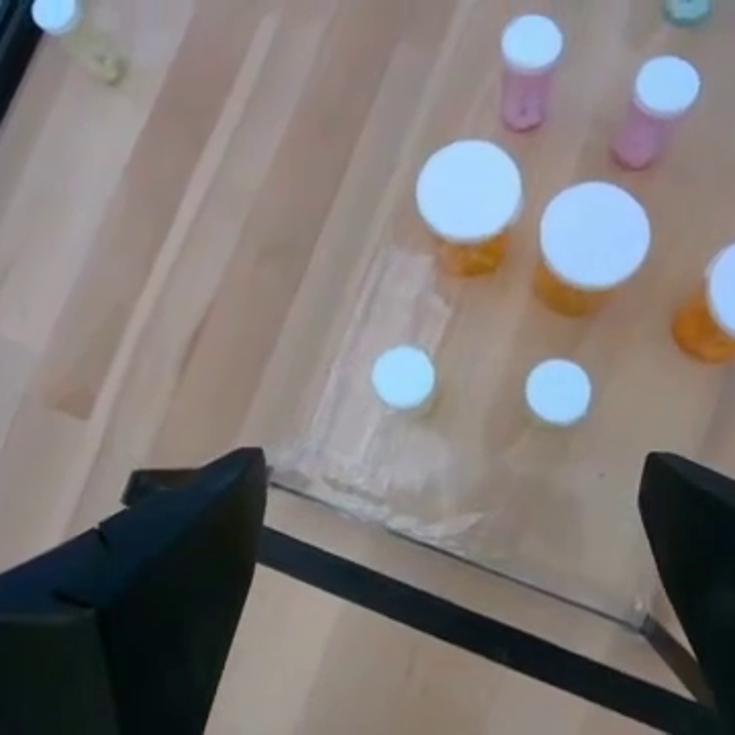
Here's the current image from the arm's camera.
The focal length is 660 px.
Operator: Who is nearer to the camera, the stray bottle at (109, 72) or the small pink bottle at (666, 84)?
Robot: The small pink bottle
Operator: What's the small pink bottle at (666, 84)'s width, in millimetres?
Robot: Roughly 22 millimetres
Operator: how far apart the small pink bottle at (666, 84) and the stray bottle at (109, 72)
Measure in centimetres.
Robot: Roughly 34.9 centimetres
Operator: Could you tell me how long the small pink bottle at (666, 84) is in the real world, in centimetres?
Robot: Roughly 5.8 centimetres
